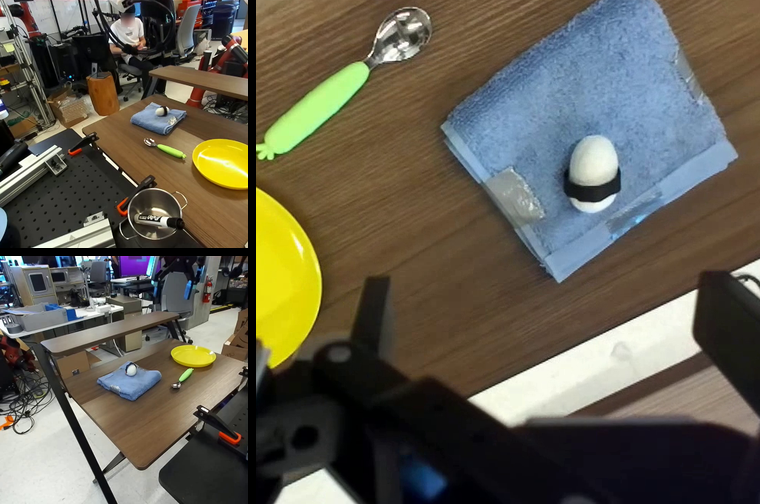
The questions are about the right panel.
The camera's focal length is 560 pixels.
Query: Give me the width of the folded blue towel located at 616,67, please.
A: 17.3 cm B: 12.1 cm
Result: A
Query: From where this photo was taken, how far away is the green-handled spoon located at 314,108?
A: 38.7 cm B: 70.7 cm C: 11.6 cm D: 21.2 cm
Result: A
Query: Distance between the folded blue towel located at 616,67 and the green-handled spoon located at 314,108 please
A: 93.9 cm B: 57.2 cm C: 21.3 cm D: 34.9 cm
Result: C
